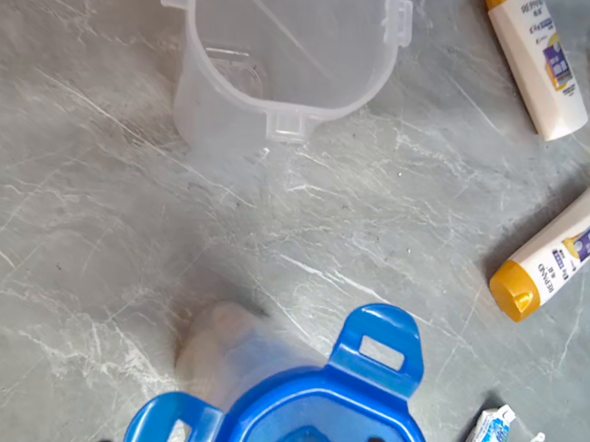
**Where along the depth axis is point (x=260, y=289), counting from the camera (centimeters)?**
28.6 centimeters.

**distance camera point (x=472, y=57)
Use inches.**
13.4 inches.

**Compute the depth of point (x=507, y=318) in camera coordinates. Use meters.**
0.354 meters.

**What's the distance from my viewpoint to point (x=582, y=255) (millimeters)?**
343 millimeters.

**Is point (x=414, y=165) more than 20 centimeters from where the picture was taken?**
Yes.

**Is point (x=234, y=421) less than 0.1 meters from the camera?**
No.

